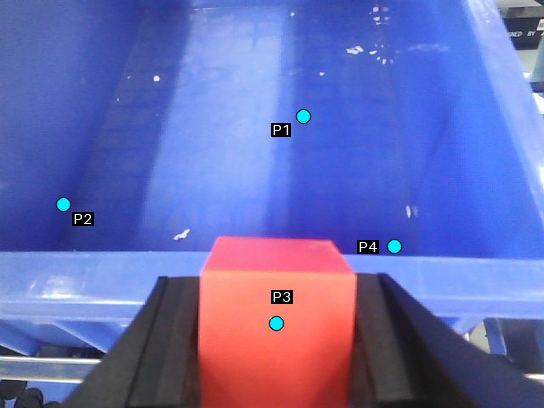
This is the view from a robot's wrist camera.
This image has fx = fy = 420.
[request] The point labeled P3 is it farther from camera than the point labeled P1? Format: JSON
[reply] {"result": false}
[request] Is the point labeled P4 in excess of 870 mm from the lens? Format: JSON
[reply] {"result": false}
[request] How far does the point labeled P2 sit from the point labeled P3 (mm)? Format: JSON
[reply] {"result_mm": 355}
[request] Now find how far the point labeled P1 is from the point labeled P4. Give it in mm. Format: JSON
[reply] {"result_mm": 169}
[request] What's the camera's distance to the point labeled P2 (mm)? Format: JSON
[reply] {"result_mm": 388}
